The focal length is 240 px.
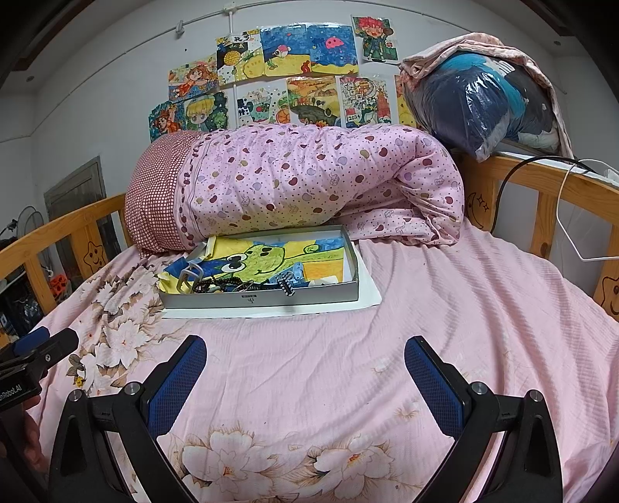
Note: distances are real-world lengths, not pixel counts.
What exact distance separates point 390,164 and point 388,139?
55 mm

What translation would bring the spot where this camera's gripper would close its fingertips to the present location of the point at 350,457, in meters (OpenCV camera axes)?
(0.035, 0.114, 0.015)

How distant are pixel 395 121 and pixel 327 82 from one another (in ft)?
1.376

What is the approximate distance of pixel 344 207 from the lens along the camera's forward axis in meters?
0.560

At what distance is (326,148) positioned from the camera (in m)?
0.460

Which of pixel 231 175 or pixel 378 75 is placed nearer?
pixel 231 175

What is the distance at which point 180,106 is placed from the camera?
0.942m

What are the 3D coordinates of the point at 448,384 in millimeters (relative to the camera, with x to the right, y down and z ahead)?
(52, 41, 68)

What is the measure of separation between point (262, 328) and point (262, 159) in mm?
386

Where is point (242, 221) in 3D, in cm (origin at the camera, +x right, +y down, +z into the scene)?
(-14.3, -11.0, 52.2)

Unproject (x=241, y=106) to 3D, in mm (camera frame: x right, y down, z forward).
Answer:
(-328, -844, 985)

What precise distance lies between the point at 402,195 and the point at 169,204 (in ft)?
1.895

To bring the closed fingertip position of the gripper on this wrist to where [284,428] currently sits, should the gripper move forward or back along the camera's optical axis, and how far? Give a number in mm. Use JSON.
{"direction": "forward", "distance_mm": 50}

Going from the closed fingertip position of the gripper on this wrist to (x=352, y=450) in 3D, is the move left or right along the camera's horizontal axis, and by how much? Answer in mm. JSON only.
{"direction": "right", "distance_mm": 37}

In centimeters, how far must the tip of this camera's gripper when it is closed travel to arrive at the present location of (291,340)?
16.4

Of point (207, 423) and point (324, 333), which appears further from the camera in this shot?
point (324, 333)

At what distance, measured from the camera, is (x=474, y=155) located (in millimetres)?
384

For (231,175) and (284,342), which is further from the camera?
(231,175)

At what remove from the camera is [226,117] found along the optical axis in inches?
39.68

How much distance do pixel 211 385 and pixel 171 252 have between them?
0.527 metres

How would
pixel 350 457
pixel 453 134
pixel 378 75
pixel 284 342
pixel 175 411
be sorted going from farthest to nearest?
pixel 378 75, pixel 453 134, pixel 284 342, pixel 350 457, pixel 175 411

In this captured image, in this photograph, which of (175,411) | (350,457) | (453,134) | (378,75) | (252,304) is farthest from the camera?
(378,75)

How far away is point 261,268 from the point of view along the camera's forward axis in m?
0.473

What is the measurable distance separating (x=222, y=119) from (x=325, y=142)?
865 mm

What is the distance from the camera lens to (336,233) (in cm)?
54.7

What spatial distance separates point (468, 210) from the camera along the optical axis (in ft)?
1.702

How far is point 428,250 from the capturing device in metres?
0.435
